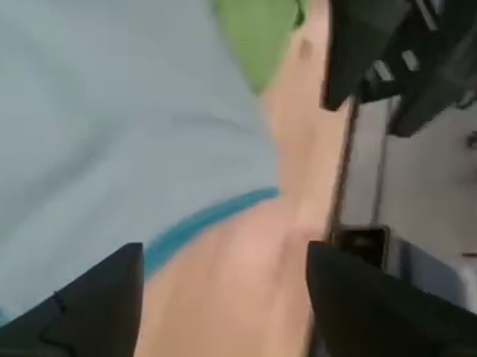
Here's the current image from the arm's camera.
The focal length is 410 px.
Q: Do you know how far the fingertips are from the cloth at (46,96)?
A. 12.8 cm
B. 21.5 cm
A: A
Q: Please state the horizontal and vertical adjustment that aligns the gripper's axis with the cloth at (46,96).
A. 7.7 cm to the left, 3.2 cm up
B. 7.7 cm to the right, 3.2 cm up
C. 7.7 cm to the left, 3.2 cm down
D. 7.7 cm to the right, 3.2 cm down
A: A
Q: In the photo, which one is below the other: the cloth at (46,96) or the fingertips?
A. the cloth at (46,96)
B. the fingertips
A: B
